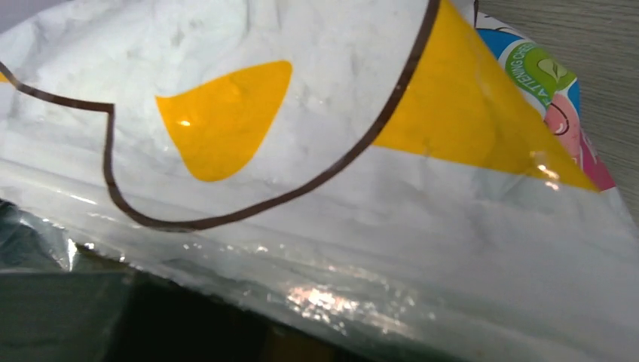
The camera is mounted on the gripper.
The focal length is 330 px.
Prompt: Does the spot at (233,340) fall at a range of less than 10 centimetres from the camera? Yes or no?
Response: Yes.

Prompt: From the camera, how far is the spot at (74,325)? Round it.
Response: Maybe 0.03 metres.

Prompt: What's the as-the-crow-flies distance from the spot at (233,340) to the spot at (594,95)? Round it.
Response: They're about 0.25 metres apart.

